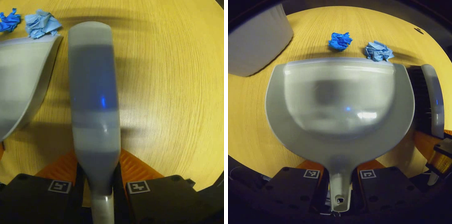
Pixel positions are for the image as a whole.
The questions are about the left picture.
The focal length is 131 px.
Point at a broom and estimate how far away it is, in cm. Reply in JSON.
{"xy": [94, 96], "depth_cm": 8.3}
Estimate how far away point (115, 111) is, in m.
0.088
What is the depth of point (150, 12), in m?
0.158
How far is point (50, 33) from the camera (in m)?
0.152
